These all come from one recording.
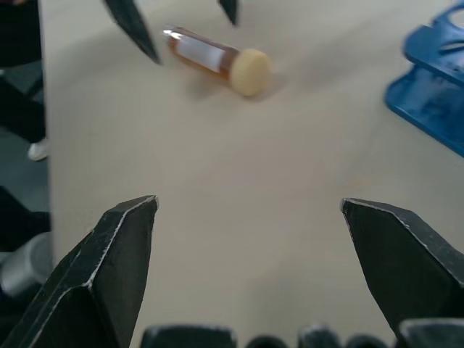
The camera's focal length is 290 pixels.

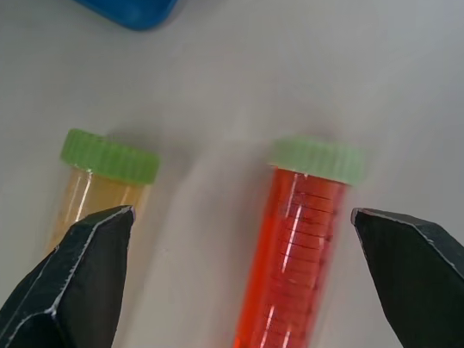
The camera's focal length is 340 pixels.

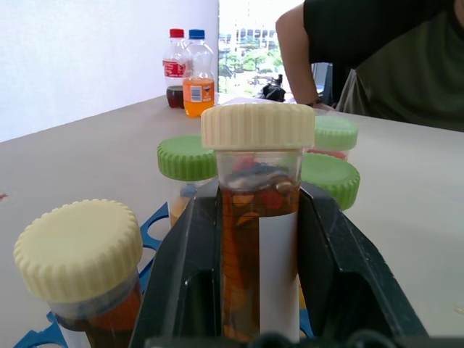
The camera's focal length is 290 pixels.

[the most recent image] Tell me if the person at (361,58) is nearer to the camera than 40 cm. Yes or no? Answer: no
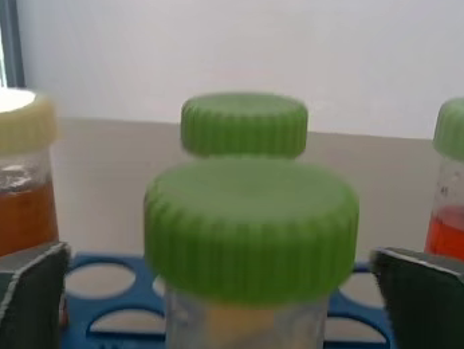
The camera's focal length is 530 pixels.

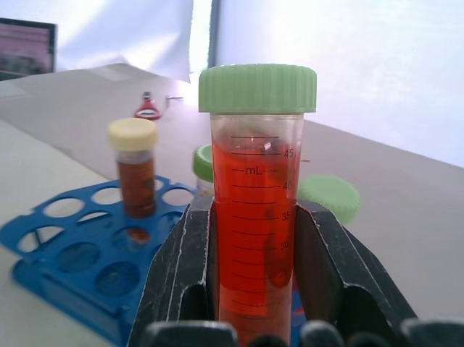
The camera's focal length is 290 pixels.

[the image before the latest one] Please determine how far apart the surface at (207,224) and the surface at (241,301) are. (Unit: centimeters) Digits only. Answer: 1.3
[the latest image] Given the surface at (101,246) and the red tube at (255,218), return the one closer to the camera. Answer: red tube at (255,218)
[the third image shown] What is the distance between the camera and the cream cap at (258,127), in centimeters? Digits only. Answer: 7.2
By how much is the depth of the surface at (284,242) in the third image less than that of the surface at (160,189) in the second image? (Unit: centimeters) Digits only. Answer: 6.4
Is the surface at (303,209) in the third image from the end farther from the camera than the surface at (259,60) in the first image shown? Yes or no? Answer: no
